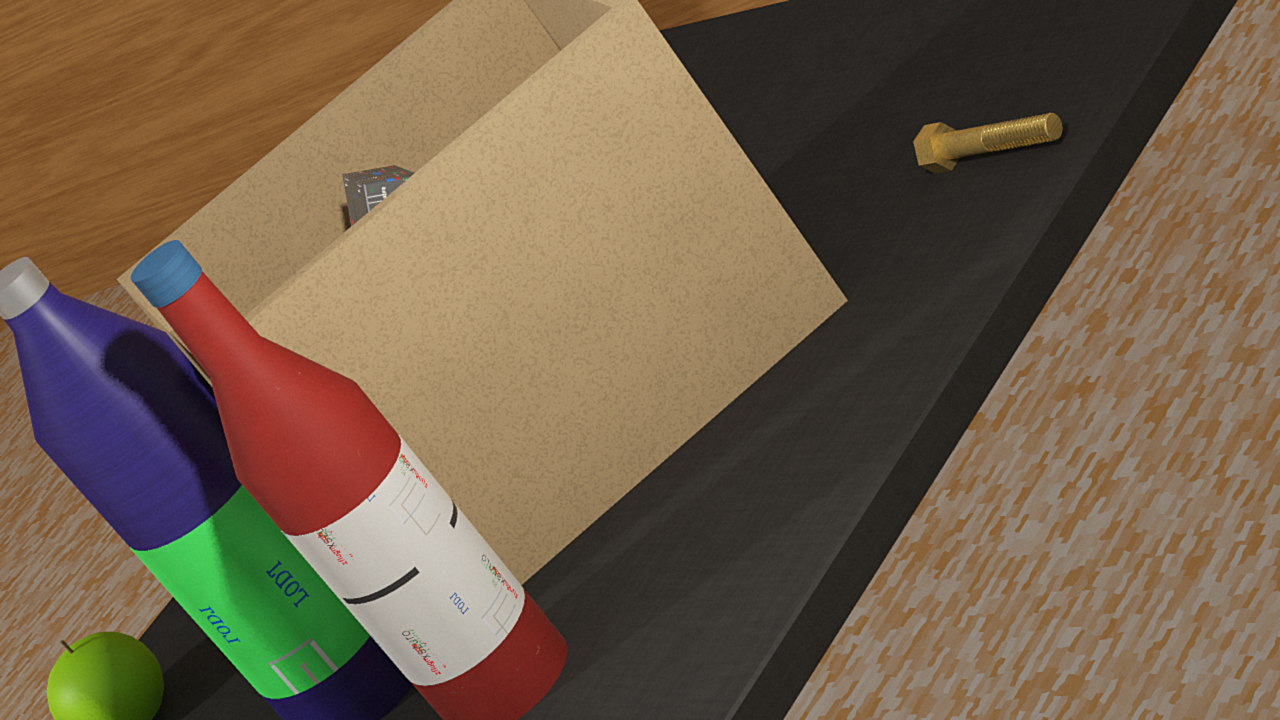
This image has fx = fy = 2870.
Checking pixel (1047, 558) against pixel (892, 213), the farther from the camera turns out to be pixel (1047, 558).
The bottle near (187, 501) sits 1.5 meters from the camera.
Depth-wise, of pixel (345, 79) and pixel (258, 572), the nearer is pixel (258, 572).
Of pixel (696, 383) and pixel (1165, 414), the one in front from the camera's view is pixel (696, 383).
Seen from the camera, the bolt near (1005, 135) lies at a depth of 1.6 meters.
As far as I can tell, pixel (693, 315) is 1.6 meters from the camera.
The segment joining the bottle near (187, 501) and the bolt near (1005, 135) has a length of 0.5 meters.
